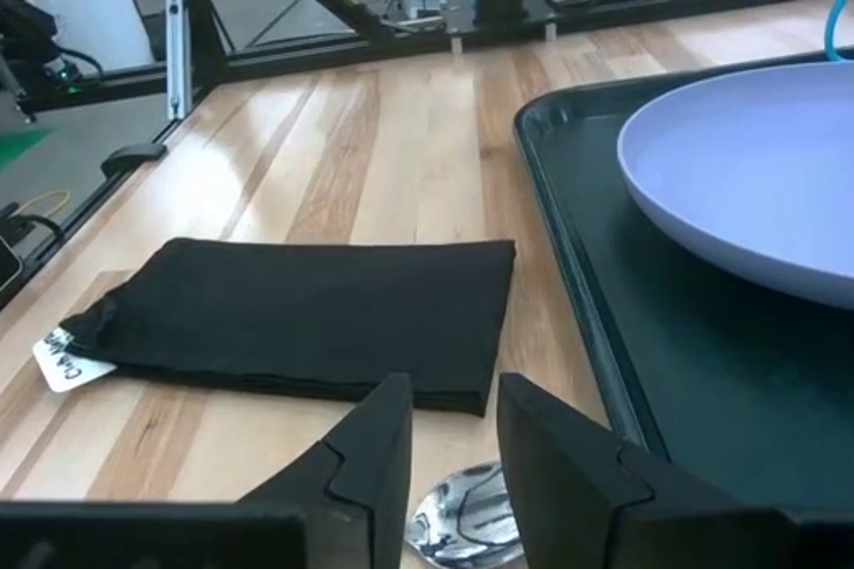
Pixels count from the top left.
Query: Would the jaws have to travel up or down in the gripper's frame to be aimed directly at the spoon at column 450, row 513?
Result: Down.
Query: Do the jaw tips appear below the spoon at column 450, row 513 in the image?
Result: No.
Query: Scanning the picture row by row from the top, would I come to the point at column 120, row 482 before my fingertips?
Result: No.
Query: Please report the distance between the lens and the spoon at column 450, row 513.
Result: 19.6 cm.
